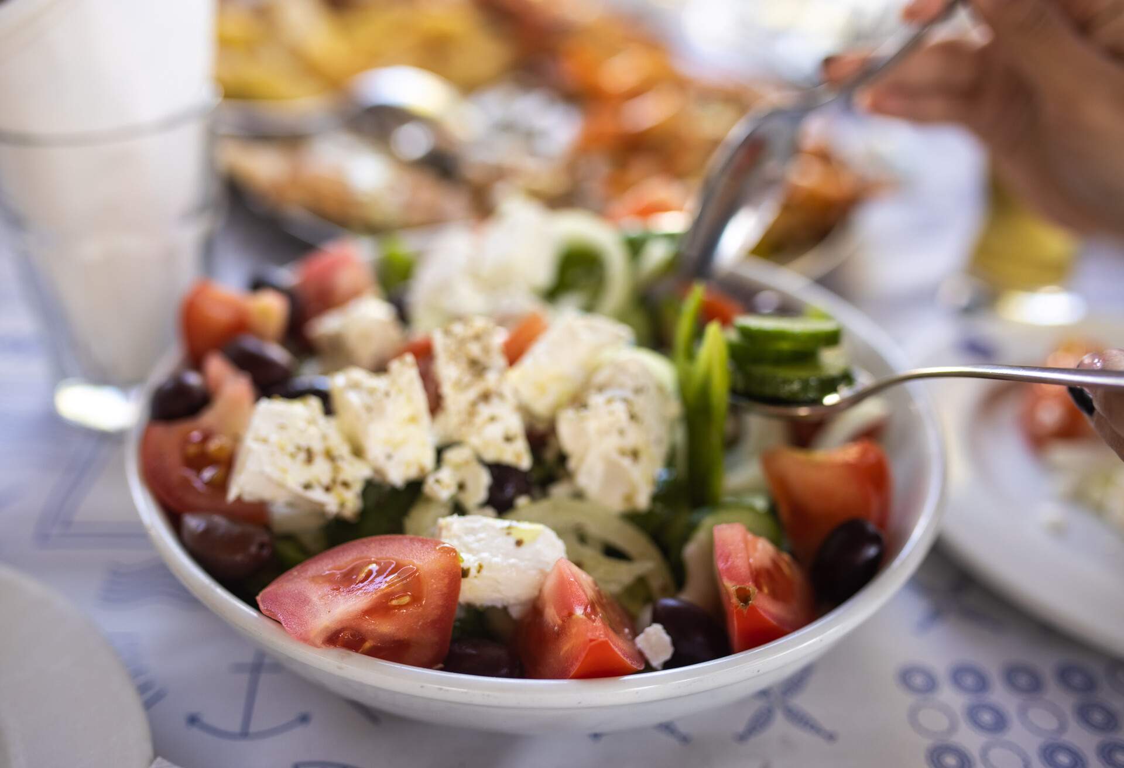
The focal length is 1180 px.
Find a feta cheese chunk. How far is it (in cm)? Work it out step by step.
Location: (618, 434)
Endpoints: (607, 506), (631, 355)
Size in the image = √((631 − 607)² + (506 − 355)²) = 153 px
Real size ≈ 4.2 cm
Distance from the camera = focal length × real size ÷ size in the image = 1180 × 4.2 ÷ 153 = 32.4 cm
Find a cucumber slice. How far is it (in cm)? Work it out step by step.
Location: (792, 380)
Endpoints: (734, 384), (851, 376)
Size in the image = √((851 − 734)² + (384 − 376)²) = 117 px
Real size ≈ 3.4 cm
Distance from the camera = focal length × real size ÷ size in the image = 1180 × 3.4 ÷ 117 = 34.3 cm
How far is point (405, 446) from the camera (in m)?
0.32
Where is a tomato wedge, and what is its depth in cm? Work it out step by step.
Location: (372, 598)
Endpoints: (257, 600), (458, 596)
Size in the image = √((458 − 257)² + (600 − 596)²) = 201 px
Real size ≈ 4.7 cm
Distance from the camera = focal length × real size ÷ size in the image = 1180 × 4.7 ÷ 201 = 27.6 cm
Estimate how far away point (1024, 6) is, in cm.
37.8
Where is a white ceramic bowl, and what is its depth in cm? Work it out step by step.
Location: (626, 691)
Endpoints: (289, 668), (935, 499)
Size in the image = √((935 − 289)² + (668 − 499)²) = 668 px
Real size ≈ 15.4 cm
Distance from the camera = focal length × real size ÷ size in the image = 1180 × 15.4 ÷ 668 = 27.2 cm
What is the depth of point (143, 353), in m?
0.42
